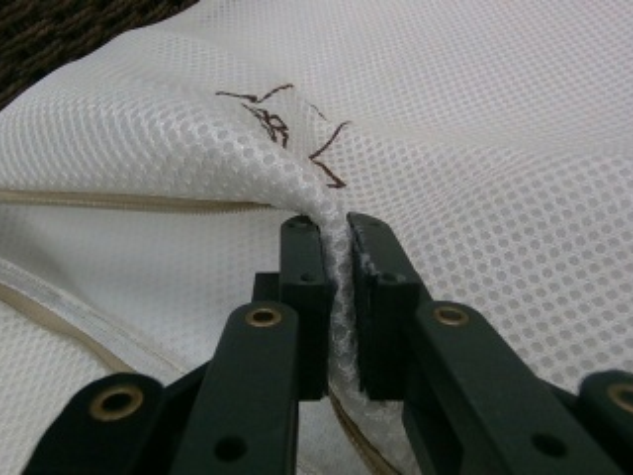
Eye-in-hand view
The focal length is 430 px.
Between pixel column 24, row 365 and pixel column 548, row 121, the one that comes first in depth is pixel column 24, row 365.
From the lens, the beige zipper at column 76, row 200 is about 13.3 cm away.
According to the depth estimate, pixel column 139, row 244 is 15.2 cm from the camera.
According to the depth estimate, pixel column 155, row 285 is 13.9 cm from the camera.
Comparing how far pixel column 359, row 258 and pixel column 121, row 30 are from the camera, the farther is pixel column 121, row 30.
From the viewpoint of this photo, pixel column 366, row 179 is 16.5 cm away.
